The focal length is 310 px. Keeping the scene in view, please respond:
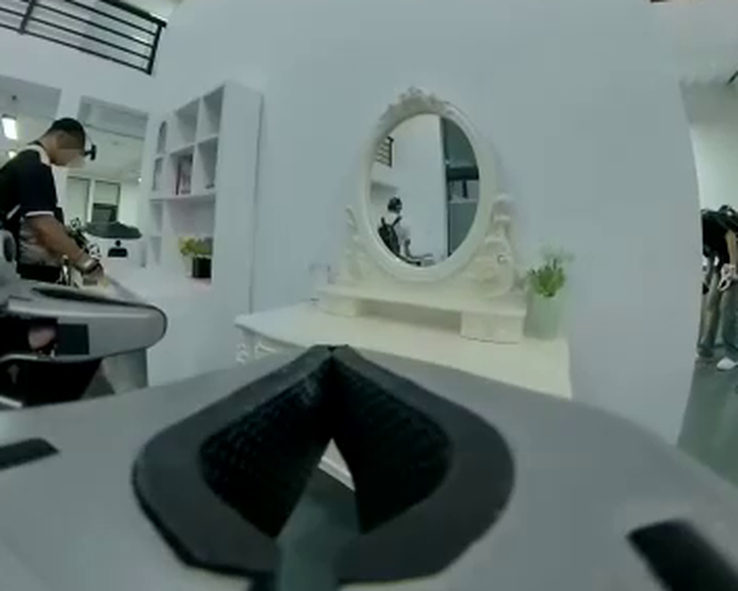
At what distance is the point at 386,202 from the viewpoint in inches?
46.58

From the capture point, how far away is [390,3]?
100.2cm

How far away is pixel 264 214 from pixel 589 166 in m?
1.469

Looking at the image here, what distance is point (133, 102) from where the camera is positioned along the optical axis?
7.802 feet

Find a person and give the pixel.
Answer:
[44,191]

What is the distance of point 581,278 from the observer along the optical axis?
2.889ft

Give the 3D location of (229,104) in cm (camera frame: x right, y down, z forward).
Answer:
(-75.1, -98.4, 133.2)

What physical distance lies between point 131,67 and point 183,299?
10.343 ft

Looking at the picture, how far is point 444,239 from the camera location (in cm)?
109.0

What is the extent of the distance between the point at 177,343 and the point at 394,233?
1.116 m

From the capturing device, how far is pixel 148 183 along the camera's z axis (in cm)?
210.6

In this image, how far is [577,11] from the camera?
675mm

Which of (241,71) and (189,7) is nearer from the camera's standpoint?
(241,71)

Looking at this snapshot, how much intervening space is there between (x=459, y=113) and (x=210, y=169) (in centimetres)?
134.7

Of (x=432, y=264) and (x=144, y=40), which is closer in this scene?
(x=432, y=264)

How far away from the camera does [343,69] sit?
3.910 feet

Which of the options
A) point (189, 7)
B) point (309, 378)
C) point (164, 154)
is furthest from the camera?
point (189, 7)

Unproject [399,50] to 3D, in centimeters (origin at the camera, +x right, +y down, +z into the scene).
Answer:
(15.5, -100.4, 103.6)
